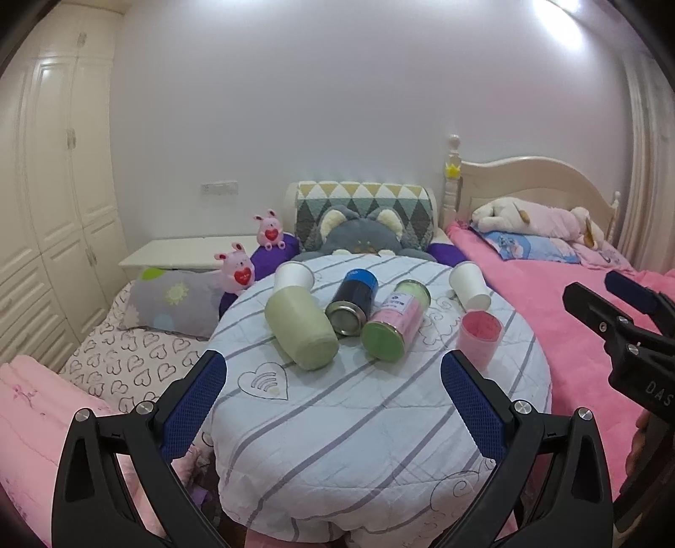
Are the camera and the pink-labelled can near <395, 323> separated by more than 20 inches?

No.

In this picture, how far from the camera is the striped quilt near <359, 413>? Tell me briefly.

Maybe 10.2 inches.

The heart-print bed near <127, 358> farther than the pale green cup near <301, 329> by? Tell me briefly.

That's about 18.9 inches.

The white paper cup near <469, 285> is how far from the pink-labelled can near <395, 323>? Tell me briefly.

Around 7.7 inches, point to point.

How far off is the white paper cup near <469, 285> from whoever took this picture? Tell me briefly.

Looks like 16.2 inches.

Which of the blue-capped dark can near <353, 299> and point <506, 154> is at the front, depth-wise? Tell me briefly.

The blue-capped dark can near <353, 299> is closer to the camera.

Distance, the pale green cup near <301, 329> to the blue-capped dark can near <353, 299>? Tell me briefly.

Around 3.6 inches, point to point.

